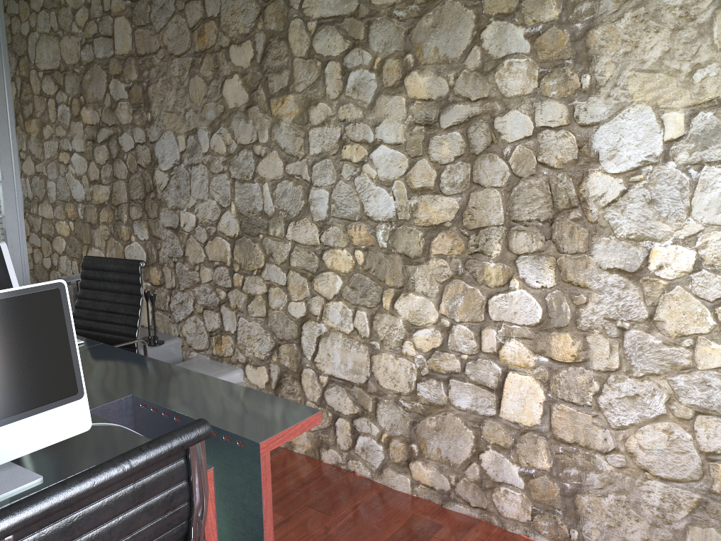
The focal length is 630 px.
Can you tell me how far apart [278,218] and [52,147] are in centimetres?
221

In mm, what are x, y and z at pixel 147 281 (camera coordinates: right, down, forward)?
(-1319, 64, 3887)

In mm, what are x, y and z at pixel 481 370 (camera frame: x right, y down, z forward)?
(485, 401, 2553)

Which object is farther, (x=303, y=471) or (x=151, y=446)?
(x=303, y=471)

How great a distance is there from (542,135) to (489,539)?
62.6 inches

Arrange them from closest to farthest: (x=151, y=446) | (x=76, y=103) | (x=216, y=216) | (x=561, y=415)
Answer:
(x=151, y=446), (x=561, y=415), (x=216, y=216), (x=76, y=103)

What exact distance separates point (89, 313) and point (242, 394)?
1.48 meters

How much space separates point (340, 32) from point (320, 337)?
1.42m

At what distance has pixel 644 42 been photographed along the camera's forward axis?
6.48ft

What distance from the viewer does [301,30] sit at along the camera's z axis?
2.82m

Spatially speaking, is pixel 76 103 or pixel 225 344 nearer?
pixel 225 344

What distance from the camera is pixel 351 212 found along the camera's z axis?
2.82 m

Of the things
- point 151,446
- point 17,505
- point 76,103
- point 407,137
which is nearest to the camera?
point 17,505

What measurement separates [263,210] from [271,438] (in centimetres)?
158

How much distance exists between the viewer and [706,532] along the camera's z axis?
2.14 metres

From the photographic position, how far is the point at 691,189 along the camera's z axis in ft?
6.48

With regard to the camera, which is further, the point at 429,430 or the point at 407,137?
the point at 429,430

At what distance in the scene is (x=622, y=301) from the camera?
7.13ft

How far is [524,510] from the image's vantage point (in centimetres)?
254

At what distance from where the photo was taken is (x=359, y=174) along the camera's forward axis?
2.76m

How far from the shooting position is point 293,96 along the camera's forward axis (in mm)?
2909

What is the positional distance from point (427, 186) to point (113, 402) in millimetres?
1420

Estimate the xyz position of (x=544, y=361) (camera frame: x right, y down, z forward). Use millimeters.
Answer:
(693, 340, 2384)
